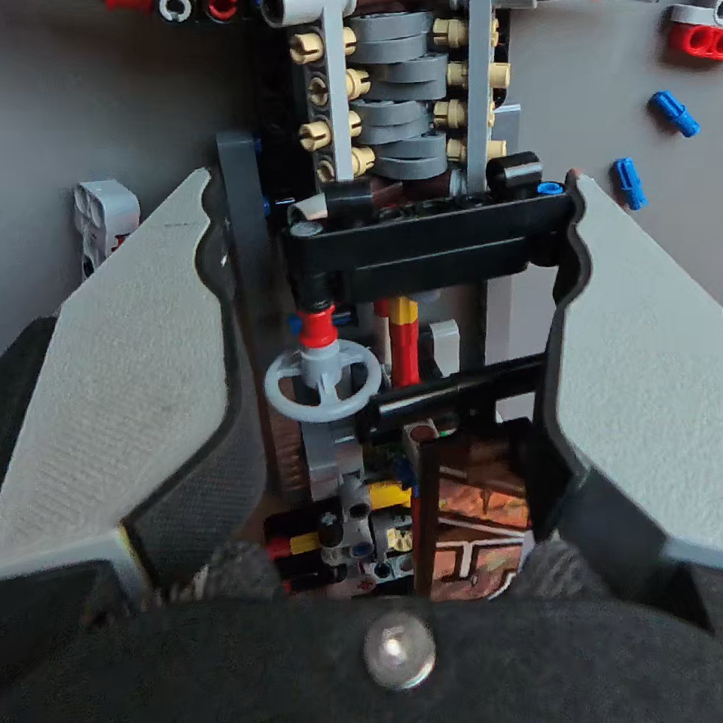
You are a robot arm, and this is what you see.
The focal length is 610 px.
depth of pixel (x=422, y=196):
12.8 cm
pixel (x=461, y=310) distance from viewpoint:
18.2 cm
z offset pixel (x=297, y=535) from pixel (x=518, y=142):
5.2 cm
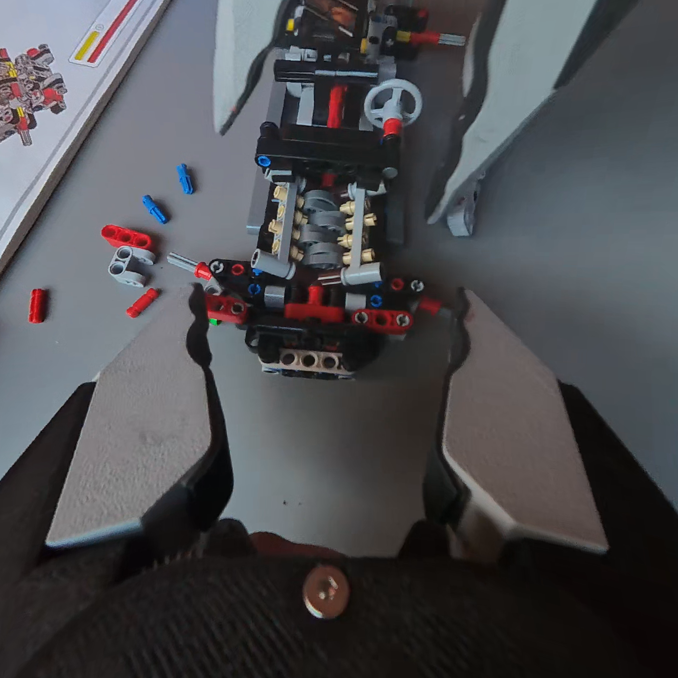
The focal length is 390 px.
depth of pixel (x=103, y=233):
17.4 cm
pixel (x=565, y=137) distance from viewpoint:
21.7 cm
z offset pixel (x=567, y=184) from pixel (x=284, y=207):
5.7 cm
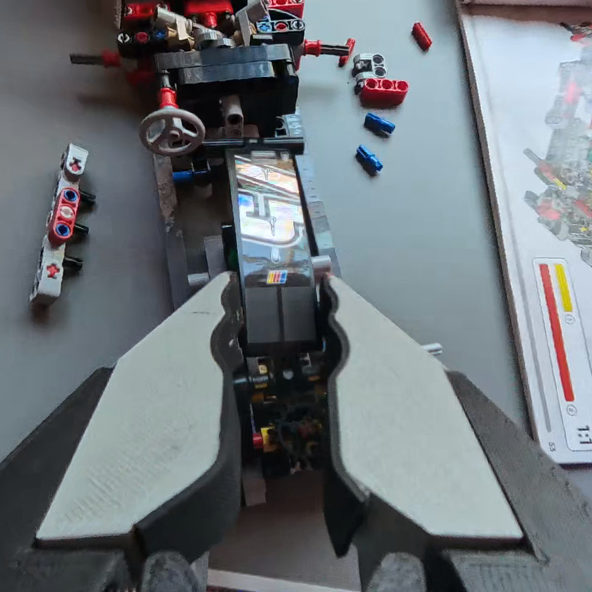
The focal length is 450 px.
depth of pixel (x=445, y=496):
6.8 cm
pixel (x=310, y=350) distance from viewpoint:
13.6 cm
z offset pixel (x=355, y=327) from pixel (x=38, y=516):
4.6 cm
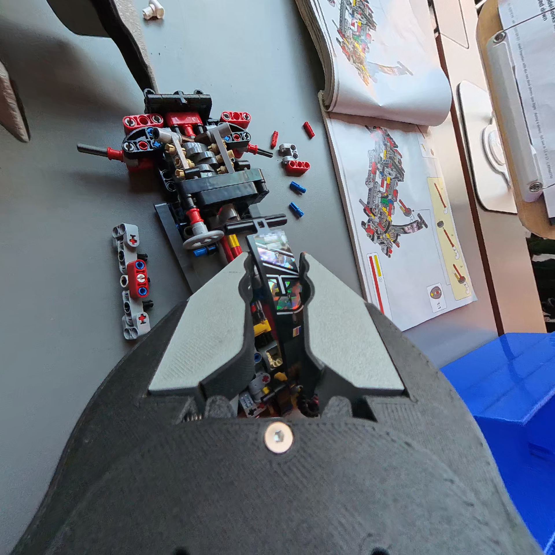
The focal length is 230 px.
depth of pixel (x=395, y=360):
7.2 cm
pixel (x=466, y=297) distance from viewpoint:
31.4 cm
